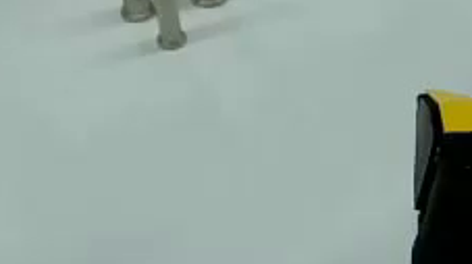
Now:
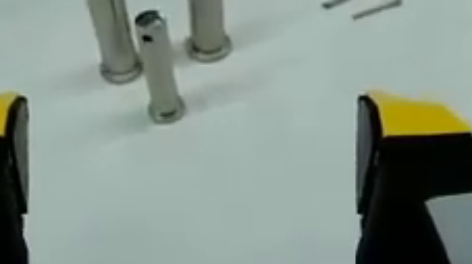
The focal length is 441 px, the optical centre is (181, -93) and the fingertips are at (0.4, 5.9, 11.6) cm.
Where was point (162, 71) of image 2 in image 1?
[168, 1]
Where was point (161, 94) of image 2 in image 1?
[167, 26]
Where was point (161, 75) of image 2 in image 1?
[167, 6]
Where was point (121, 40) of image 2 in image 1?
out of view
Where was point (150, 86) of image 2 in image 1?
[160, 21]
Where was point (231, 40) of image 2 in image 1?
out of view
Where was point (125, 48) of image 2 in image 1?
out of view
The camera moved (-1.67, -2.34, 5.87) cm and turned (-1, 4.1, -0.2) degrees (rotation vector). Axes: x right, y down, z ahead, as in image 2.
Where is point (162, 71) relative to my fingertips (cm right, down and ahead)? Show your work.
In image 1: (168, 1)
Lens distortion: small
Without the rotation = (168, 1) rotated by (1, -4.1, 0.2) degrees = (136, -7)
Shift in y = -7 - 71 = -78 px
Pixels from centre = -7 - (-93) = 86 px
Depth = (focal length * move down - pixels from centre * move ahead) / shift = (441 * (-2.34) - 86 * 5.87) / (-78) = (-1031.94 - 504.82) / (-78) = -1536.76 / (-78) = 19.7 cm
Right of the camera ~ -0.9 cm
Down from the camera ~ 7.7 cm
Offset = (right, down, depth) - fingertips = (-0.9, 7.7, 19.7) - (0.4, 5.9, 11.6) = (-1.3, 1.8, 8.1) cm
Would the fingertips close on that exact spot? no
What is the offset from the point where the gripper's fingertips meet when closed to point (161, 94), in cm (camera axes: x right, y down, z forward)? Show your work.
In image 1: (167, 26)
Lens distortion: too large to triangulate
Depth ~ 19.7 cm
Right of the camera ~ -0.9 cm
Down from the camera ~ 8.9 cm
Offset = (right, down, depth) - fingertips = (-0.9, 8.9, 19.7) - (0.4, 5.9, 11.6) = (-1.3, 3.0, 8.1) cm
Would the fingertips close on that exact spot? no
